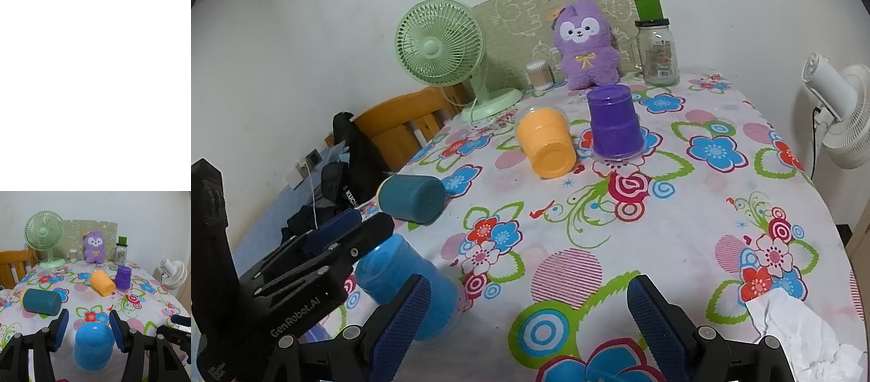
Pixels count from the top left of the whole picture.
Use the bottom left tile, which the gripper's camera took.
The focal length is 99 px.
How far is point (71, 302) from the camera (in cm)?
29.5
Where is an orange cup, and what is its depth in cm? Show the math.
Pixel: (102, 283)
Opposite edges: (91, 273), (113, 291)
Size in pixels = sqrt((113 - 91)**2 + (291 - 273)**2) = 28 px
Actual size ~ 9.5 cm
Distance = focal length * actual size / size in pixels = 99 * 9.5 / 28 = 33.6 cm
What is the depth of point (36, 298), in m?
0.226
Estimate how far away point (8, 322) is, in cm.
19.5
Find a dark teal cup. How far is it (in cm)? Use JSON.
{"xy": [41, 301], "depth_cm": 22.4}
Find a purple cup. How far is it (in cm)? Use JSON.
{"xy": [123, 278], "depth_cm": 33.5}
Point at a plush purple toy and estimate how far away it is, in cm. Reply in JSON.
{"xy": [94, 248], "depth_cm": 57.3}
